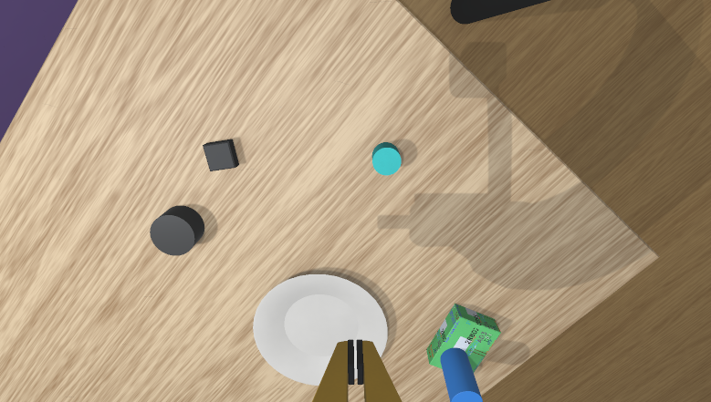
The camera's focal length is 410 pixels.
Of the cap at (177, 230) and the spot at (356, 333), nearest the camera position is the cap at (177, 230).
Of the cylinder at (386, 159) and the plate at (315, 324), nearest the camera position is the cylinder.
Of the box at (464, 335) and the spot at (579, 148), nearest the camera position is the box at (464, 335).
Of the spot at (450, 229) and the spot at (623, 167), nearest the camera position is the spot at (450, 229).
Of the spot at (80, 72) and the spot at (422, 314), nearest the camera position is the spot at (80, 72).
